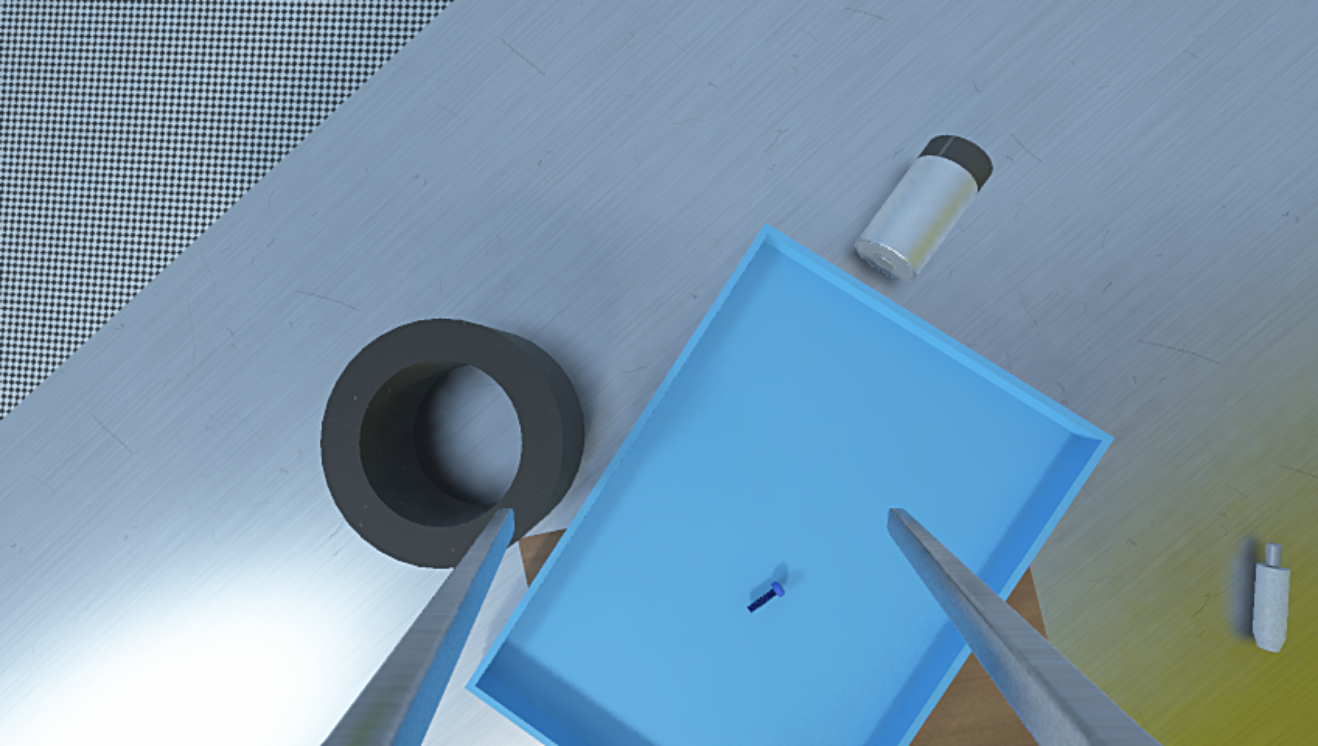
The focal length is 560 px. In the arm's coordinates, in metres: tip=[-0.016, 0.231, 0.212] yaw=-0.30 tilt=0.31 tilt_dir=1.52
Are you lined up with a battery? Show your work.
Battery: pixel (923, 207)
Spot straight below the gripper: (699, 440)
Gap right in the picture ≈ 0.102 m
Gap up in the picture ≈ 0.110 m
Picture right, in the arm's axes = (cos(yaw), sin(yaw)) = (cos(-0.30), sin(-0.30)) = (0.955, -0.296)
Picture up, in the arm's axes = (-sin(yaw), cos(yaw)) = (0.296, 0.955)
Move = gap right × picture right + gap up × picture up = 0.102 × (0.955, -0.296) + 0.110 × (0.296, 0.955) = (0.130, 0.075) m
New position = tip + move = (-0.016, 0.231) + (0.130, 0.075) = (0.114, 0.306) m
Length of the move = √(0.130² + 0.075²) = 0.150 m
Lined up (within 0.02 m)? 0.150 ≥ 0.02, so no
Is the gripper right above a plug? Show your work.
Plug: pixel (1270, 600)
Spot straight below the gripper: (699, 440)
Gap right in the picture ≈ 0.268 m
Gap up in the picture ≈ -0.072 m
Picture right, in the arm's axes = (cos(yaw), sin(yaw)) = (cos(-0.30), sin(-0.30)) = (0.955, -0.296)
Picture up, in the arm's axes = (-sin(yaw), cos(yaw)) = (0.296, 0.955)
Move = gap right × picture right + gap up × picture up = 0.268 × (0.955, -0.296) + (-0.072) × (0.296, 0.955) = (0.235, -0.148) m
New position = tip + move = (-0.016, 0.231) + (0.235, -0.148) = (0.219, 0.083) m
Length of the move = √(0.235² + (-0.148)²) = 0.278 m
Lined up (within 0.02 m)? 0.278 ≥ 0.02, so no
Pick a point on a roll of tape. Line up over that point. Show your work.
Roll of tape: pixel (390, 465)
Spot straight below the gripper: (699, 440)
Gap right in the picture ≈ -0.153 m
Gap up in the picture ≈ -0.011 m
Picture right, in the arm's axes = (cos(yaw), sin(yaw)) = (cos(-0.30), sin(-0.30)) = (0.955, -0.296)
Picture up, in the arm's axes = (-sin(yaw), cos(yaw)) = (0.296, 0.955)
Move = gap right × picture right + gap up × picture up = -0.153 × (0.955, -0.296) + (-0.011) × (0.296, 0.955) = (-0.149, 0.035) m
New position = tip + move = (-0.016, 0.231) + (-0.149, 0.035) = (-0.165, 0.266) m
Length of the move = √((-0.149)² + 0.035²) = 0.153 m
Lined up before moving (within 0.02 m)? 0.153 ≥ 0.02, so no
